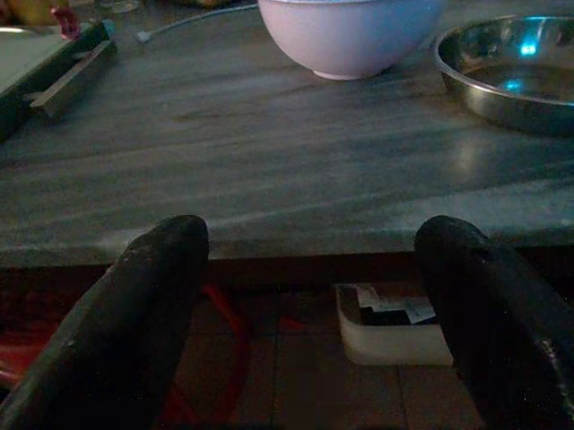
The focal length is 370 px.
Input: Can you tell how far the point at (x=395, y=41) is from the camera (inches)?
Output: 9.4 in
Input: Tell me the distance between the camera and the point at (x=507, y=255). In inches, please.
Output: 2.8 in
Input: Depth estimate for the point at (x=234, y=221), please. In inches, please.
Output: 7.0 in
